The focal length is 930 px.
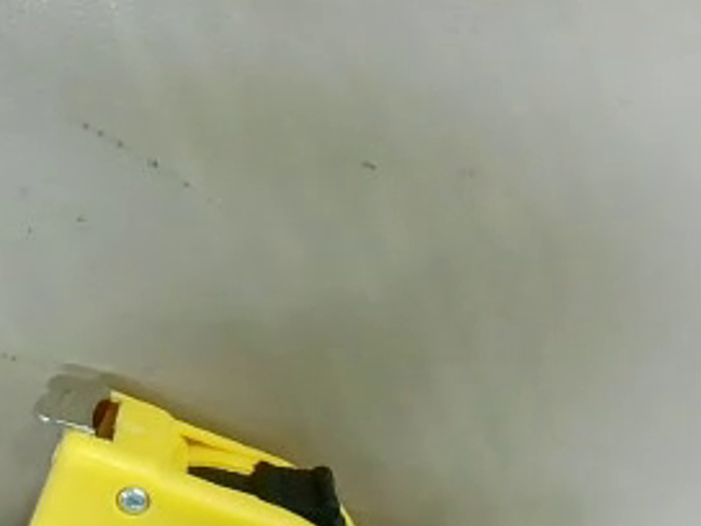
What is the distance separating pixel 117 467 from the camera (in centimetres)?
11.9

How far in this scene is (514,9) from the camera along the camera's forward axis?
125 mm

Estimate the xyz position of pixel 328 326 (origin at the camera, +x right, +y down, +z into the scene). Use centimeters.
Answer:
(-0.3, 0.9, 13.6)

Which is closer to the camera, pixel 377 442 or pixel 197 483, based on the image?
pixel 197 483

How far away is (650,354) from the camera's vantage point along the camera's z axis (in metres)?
0.145

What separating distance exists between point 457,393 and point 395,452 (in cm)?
1.3

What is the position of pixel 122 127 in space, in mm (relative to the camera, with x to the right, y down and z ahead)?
(-30, -19, 123)

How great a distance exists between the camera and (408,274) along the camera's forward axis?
0.135 meters

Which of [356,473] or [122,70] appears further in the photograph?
[356,473]

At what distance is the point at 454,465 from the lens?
147mm

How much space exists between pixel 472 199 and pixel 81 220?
0.181 feet

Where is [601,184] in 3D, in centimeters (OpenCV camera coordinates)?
(3.7, -1.2, 13.4)

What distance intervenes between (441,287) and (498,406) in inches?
0.88

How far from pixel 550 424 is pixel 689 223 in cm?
3.8

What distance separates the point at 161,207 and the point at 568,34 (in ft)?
0.203

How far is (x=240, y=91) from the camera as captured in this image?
0.406 ft

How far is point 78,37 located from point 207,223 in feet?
0.102

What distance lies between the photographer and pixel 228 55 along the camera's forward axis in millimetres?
122

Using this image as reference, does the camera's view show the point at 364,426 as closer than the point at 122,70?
No

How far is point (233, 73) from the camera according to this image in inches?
4.84

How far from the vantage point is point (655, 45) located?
12.9cm
